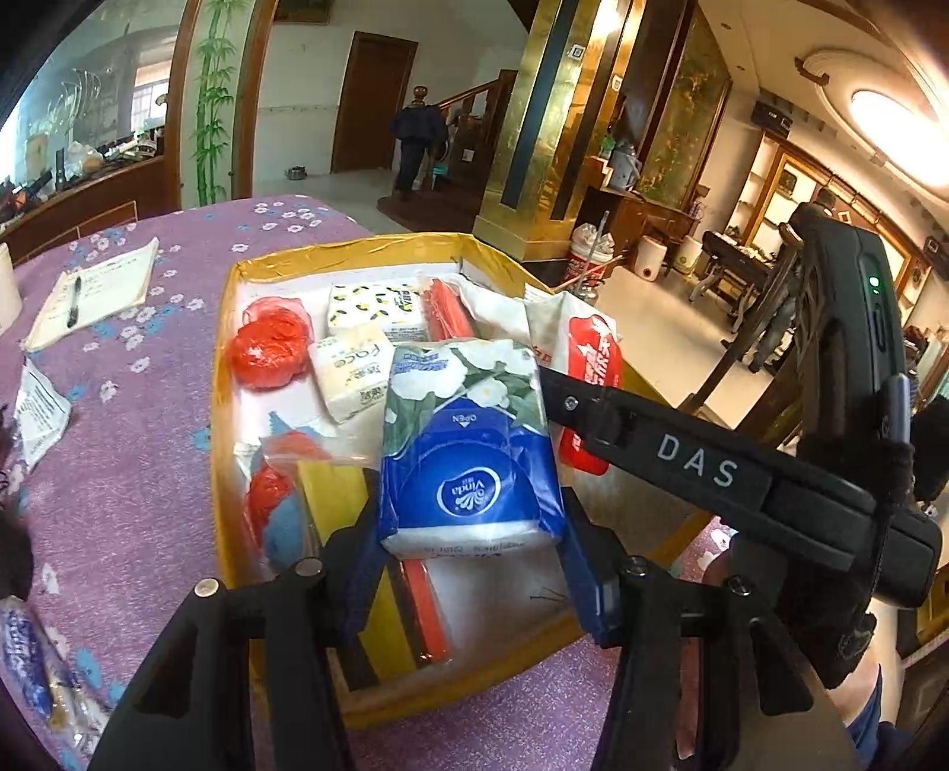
Q1. open gripper how much for the blue floral tissue pack at column 469, row 470, in mm?
A1. 49 millimetres

Q2. From the blue floral tissue pack at column 469, row 470, how far is the yellow-rimmed shallow tray at column 505, row 608, in mm?
A2. 84 millimetres

Q3. The yellow-rimmed shallow tray at column 505, row 608 or the blue floral tissue pack at column 469, row 470: which one is nearer the camera?
A3. the blue floral tissue pack

